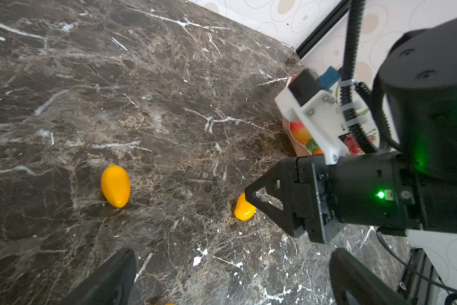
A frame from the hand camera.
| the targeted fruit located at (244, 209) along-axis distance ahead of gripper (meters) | 0.137 |
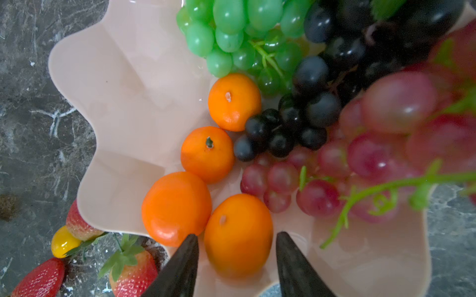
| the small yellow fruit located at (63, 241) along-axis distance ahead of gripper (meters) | 0.058 |
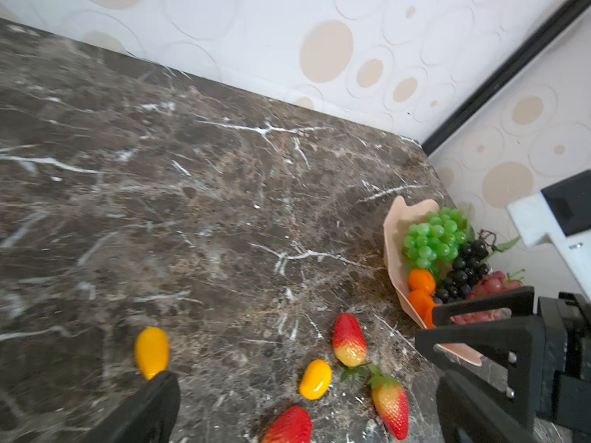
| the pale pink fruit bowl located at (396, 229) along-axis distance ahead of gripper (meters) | 0.340 |
